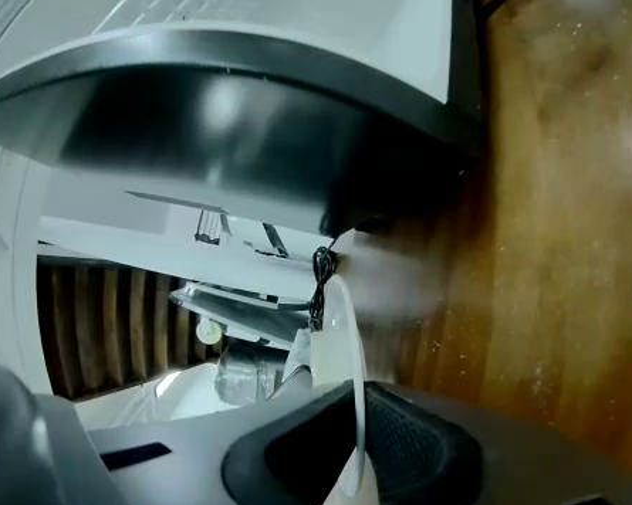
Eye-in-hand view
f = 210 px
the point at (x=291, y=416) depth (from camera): 6 centimeters
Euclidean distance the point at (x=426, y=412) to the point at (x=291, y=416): 5 centimeters
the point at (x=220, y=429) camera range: 5 centimeters
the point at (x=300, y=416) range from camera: 6 centimeters
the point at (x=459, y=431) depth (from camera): 4 centimeters
